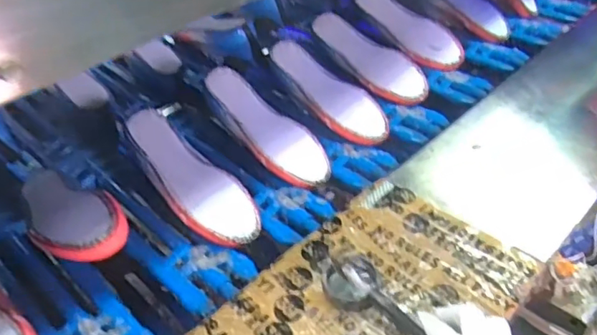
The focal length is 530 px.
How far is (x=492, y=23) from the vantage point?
1.076 meters

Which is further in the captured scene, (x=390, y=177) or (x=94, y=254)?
(x=390, y=177)

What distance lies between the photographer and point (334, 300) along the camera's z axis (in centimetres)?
58.6

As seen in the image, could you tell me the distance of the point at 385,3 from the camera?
1009 millimetres

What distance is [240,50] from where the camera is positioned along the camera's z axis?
0.996m

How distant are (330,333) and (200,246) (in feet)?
0.726

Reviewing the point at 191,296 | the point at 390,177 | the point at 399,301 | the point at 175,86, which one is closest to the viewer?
the point at 399,301

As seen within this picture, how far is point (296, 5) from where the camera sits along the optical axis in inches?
48.38

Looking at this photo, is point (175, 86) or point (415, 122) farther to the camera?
point (175, 86)

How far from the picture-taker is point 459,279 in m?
0.600

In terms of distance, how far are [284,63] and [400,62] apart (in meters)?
0.203

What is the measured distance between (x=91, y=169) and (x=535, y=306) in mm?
655

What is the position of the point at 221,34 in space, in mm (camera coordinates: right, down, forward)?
(-142, -250, 1007)

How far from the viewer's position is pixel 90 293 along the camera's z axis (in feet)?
2.223

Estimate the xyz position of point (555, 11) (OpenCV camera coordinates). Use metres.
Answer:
(0.592, -0.360, 1.165)

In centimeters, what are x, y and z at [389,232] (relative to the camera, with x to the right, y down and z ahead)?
(11.5, 8.1, 66.5)

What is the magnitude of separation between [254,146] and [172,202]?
5.68 inches

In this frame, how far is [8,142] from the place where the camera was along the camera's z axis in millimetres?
846

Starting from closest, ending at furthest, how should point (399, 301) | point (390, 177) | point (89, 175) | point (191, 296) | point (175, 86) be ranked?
point (399, 301) < point (191, 296) < point (390, 177) < point (89, 175) < point (175, 86)

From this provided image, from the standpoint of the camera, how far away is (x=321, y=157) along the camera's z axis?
0.791 metres

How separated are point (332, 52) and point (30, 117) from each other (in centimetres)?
52.8

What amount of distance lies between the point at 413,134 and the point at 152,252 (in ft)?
1.436

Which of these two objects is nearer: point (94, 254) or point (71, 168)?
point (94, 254)
